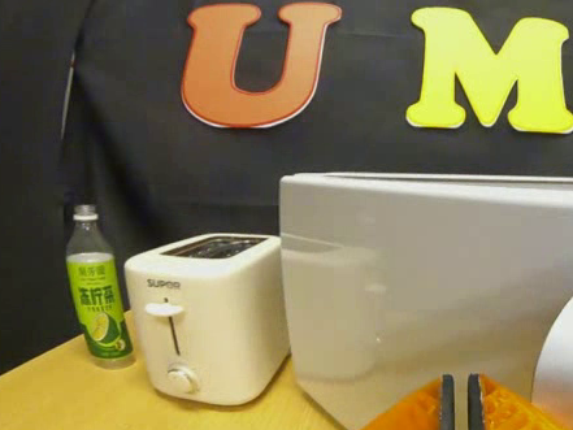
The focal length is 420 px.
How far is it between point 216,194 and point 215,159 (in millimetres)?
69

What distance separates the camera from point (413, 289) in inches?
7.40

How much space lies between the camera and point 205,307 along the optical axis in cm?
35.7

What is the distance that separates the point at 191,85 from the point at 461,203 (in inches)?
27.46

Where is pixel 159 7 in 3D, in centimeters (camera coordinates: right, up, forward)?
(-31.9, 45.8, 75.0)

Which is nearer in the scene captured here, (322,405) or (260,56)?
(322,405)

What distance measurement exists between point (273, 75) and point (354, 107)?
166 mm

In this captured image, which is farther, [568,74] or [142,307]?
[568,74]

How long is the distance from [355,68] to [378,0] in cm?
17.3

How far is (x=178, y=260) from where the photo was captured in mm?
389

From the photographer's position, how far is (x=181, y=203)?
76.6cm

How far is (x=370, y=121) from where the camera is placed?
711 mm

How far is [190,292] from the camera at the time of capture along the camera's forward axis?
356 mm

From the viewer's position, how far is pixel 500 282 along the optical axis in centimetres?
14.2

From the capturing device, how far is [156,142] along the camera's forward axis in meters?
0.76

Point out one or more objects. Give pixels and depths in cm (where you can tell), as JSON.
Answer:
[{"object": "white toaster", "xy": [209, 315], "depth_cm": 35.8}, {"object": "green-labelled bottle", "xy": [95, 290]}]

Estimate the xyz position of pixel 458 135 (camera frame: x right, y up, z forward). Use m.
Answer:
(0.299, 0.163, 0.681)

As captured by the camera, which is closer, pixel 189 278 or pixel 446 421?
pixel 446 421
